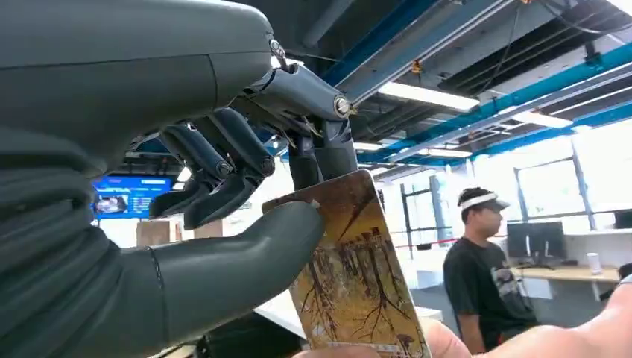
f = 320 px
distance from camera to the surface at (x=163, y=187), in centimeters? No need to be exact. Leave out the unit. 586
